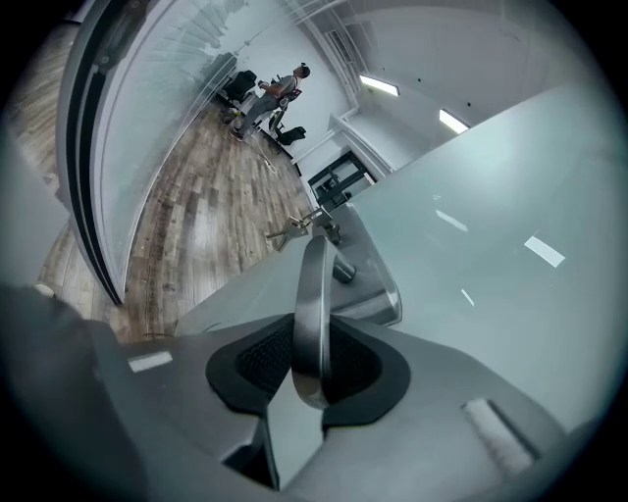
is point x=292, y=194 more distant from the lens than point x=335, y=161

no

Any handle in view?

yes

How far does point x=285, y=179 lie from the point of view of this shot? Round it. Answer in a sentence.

Its depth is about 2.9m.

